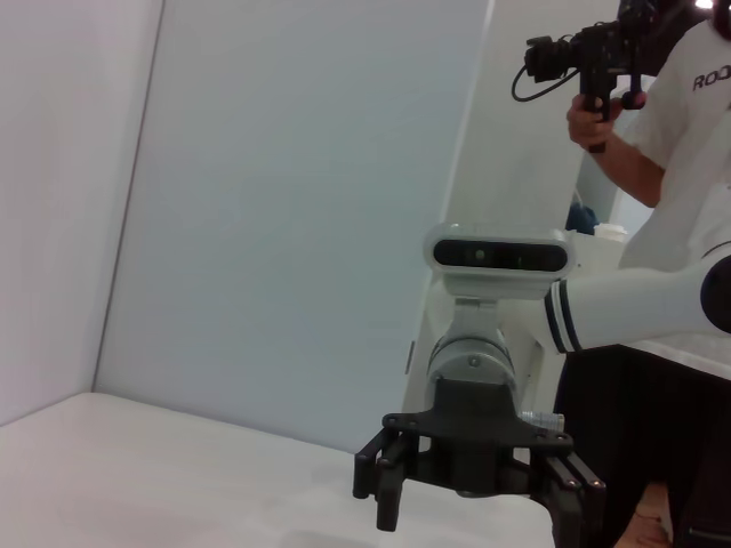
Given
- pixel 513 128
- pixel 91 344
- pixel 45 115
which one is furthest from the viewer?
pixel 513 128

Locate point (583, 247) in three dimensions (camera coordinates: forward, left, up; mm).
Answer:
(1792, -577, 75)

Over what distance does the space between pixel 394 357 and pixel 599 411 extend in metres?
0.470

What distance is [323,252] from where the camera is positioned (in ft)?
2.660

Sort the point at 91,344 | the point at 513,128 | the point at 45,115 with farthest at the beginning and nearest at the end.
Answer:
the point at 513,128 → the point at 91,344 → the point at 45,115

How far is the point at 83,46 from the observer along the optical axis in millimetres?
664

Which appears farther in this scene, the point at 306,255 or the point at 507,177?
the point at 507,177

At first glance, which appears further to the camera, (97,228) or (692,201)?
(692,201)

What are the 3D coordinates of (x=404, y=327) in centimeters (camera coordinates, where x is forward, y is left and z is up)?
(81.2, -5.5, -6.0)

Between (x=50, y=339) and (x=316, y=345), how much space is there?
0.937 ft

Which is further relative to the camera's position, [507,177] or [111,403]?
[507,177]

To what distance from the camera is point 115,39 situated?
712mm

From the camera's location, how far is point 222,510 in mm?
630

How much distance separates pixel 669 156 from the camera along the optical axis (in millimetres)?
1035

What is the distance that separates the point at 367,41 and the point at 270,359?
38.2 cm

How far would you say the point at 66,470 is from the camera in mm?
641

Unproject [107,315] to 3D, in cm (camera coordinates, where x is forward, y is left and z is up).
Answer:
(82.0, 29.2, -4.6)

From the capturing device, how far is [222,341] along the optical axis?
0.825 m

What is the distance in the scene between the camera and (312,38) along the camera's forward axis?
0.788m

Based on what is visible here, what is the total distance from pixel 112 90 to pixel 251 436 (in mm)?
412

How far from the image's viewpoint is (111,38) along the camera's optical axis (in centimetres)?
70.3

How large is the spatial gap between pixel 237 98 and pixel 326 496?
449 mm

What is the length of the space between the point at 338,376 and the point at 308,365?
0.037 meters
